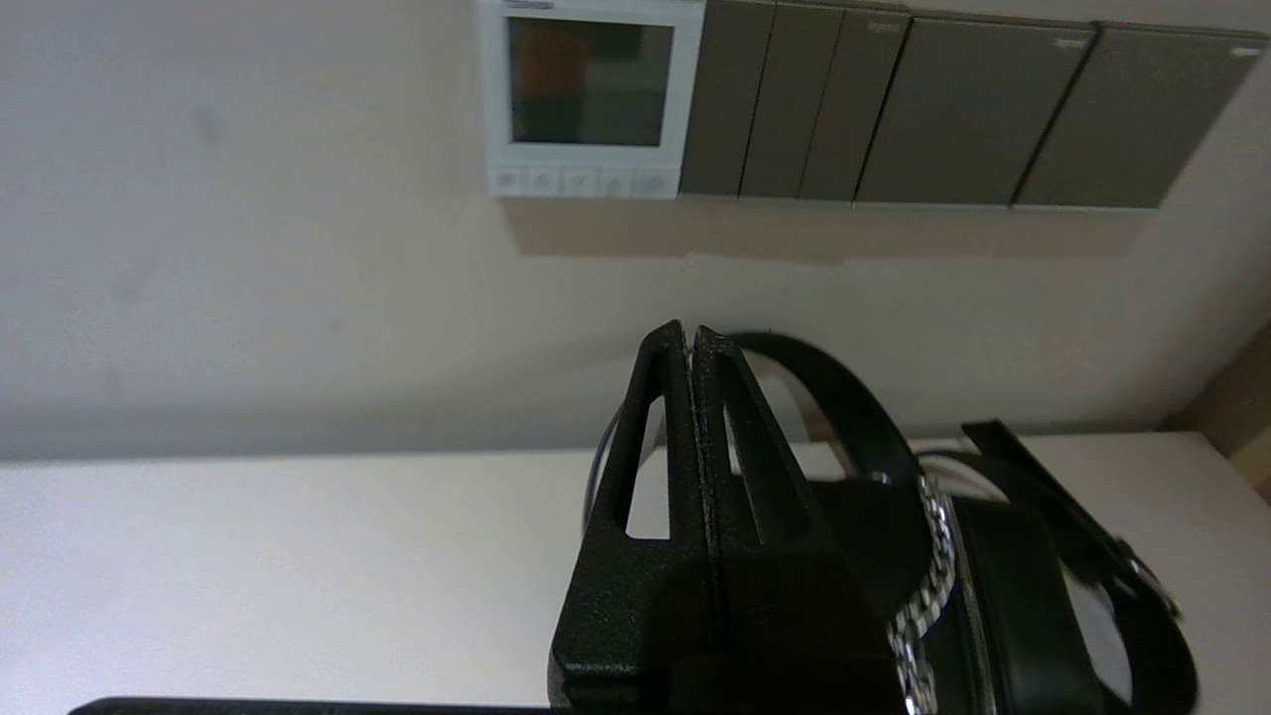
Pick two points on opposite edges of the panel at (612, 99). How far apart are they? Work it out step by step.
Physical size ≈ 8.4 cm
Endpoints: (483, 99), (689, 99)
Size in pixels = 689 - 483 = 206 px
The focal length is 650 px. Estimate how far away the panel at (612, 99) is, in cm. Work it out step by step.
Distance = focal length · physical size / size in pixels = 650 · 8.4 / 206 = 26.5 cm
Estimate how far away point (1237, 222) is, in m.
0.358
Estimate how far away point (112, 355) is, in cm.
35.1
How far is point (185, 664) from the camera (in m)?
0.297
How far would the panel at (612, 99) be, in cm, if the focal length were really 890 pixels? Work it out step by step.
Distance = focal length · physical size / size in pixels = 890 · 8.4 / 206 = 36.3 cm
